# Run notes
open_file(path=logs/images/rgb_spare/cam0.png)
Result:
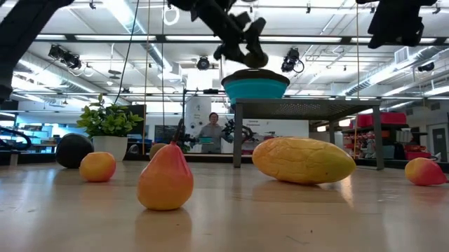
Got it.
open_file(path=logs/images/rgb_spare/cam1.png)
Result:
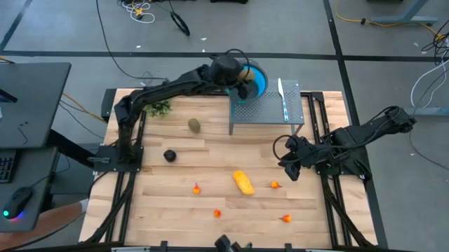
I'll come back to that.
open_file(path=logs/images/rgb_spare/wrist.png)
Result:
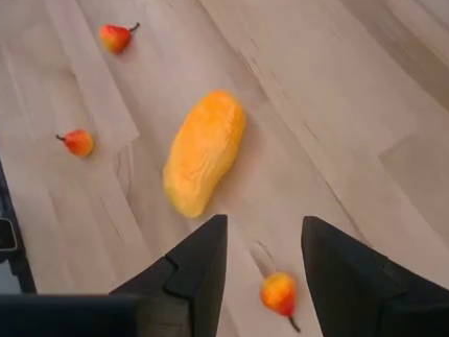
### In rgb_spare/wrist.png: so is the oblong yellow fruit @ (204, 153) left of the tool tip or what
Yes.

